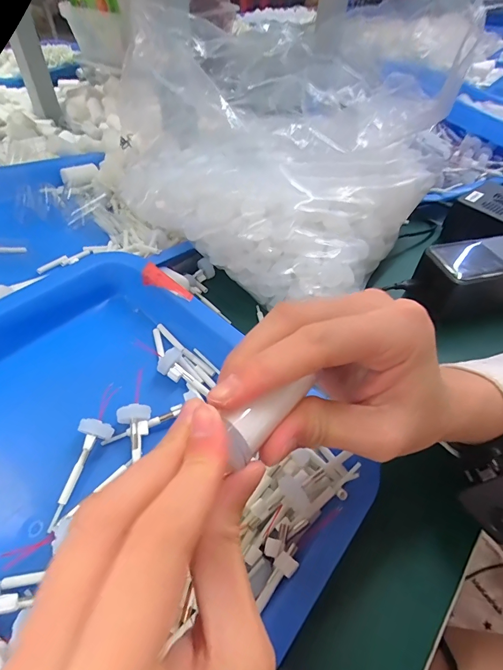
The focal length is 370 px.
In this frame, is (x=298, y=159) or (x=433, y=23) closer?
(x=298, y=159)

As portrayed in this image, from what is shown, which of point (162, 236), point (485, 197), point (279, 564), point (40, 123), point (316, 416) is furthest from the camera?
point (40, 123)

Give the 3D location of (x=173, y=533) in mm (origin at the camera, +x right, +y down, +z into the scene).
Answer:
(-19, 49, 90)

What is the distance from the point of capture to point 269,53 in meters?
0.393

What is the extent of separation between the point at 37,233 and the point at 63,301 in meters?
0.135

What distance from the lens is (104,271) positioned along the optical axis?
0.283 meters

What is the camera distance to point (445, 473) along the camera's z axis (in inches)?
8.57

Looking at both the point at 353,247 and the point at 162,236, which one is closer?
the point at 353,247

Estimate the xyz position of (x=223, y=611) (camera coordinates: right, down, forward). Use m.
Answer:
(-0.008, 0.075, 0.100)

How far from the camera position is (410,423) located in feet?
0.490

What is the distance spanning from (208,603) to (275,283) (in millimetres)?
248

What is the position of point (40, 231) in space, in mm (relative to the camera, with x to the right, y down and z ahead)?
(-212, -104, 366)

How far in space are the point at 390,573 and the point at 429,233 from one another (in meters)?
0.362

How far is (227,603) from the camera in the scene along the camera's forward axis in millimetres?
102

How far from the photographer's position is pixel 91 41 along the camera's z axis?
652 millimetres

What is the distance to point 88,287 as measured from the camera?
280 mm

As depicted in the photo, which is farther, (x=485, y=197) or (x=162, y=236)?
(x=485, y=197)

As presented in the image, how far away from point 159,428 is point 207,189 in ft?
0.703

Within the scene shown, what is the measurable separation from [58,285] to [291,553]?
9.33 inches

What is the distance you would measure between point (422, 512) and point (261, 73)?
44.7cm

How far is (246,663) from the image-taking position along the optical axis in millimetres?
96

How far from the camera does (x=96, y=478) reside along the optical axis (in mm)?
219

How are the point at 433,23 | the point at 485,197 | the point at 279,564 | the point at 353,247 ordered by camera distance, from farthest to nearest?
the point at 433,23
the point at 485,197
the point at 353,247
the point at 279,564
